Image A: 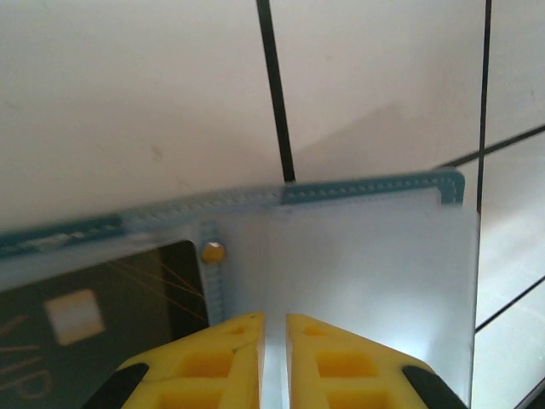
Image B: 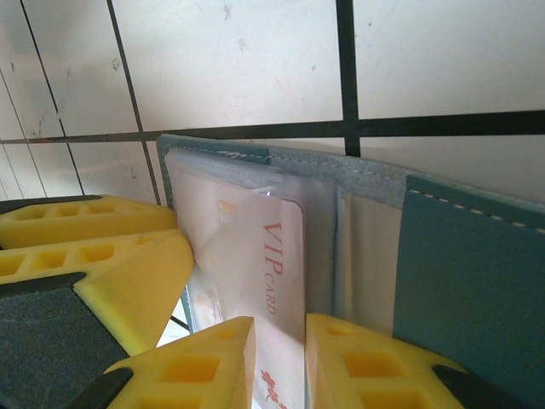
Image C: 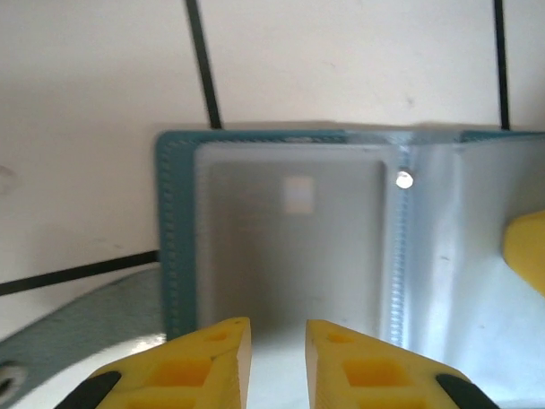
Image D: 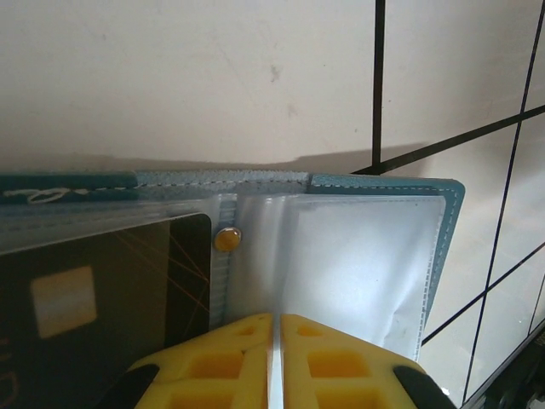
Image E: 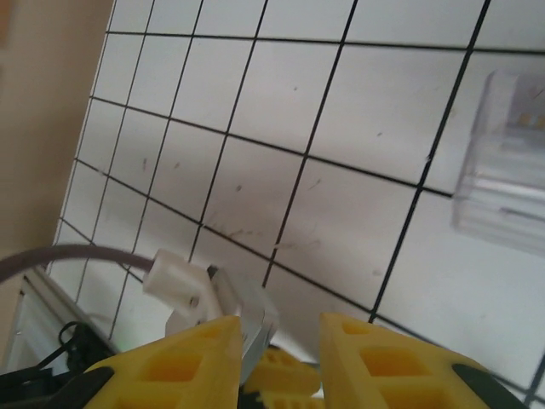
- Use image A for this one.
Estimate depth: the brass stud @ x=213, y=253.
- Maybe 0.091 meters.
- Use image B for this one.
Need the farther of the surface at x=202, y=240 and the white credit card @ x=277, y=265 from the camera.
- I'd go with the surface at x=202, y=240.
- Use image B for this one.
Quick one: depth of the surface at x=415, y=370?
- I'd say 0.061 meters.
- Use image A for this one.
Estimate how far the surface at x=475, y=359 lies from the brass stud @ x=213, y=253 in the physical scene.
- Close to 0.184 meters.
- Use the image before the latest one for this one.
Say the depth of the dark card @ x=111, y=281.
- Approximately 0.062 meters.
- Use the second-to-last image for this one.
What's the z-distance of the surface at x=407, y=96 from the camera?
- It's about 0.106 meters away.
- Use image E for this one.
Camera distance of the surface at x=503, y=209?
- Roughly 0.213 meters.
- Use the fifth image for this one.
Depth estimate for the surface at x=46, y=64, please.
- Looks like 0.517 meters.
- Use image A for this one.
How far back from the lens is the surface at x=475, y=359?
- I'd say 0.192 meters.
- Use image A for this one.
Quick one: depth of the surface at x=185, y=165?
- Maybe 0.085 meters.
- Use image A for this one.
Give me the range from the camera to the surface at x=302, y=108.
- It's roughly 0.098 meters from the lens.
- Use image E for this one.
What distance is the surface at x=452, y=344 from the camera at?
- Roughly 0.223 meters.
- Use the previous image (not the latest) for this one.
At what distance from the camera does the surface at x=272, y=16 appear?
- That's 0.073 meters.
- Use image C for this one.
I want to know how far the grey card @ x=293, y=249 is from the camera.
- Approximately 0.118 meters.
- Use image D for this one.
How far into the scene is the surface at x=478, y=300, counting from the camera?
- The camera is 0.193 meters from the surface at x=478, y=300.
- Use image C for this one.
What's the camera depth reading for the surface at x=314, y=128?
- Somewhere near 0.113 meters.
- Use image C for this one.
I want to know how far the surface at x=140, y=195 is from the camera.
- I'd estimate 0.107 meters.
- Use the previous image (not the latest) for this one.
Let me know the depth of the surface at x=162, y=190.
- 0.068 meters from the camera.
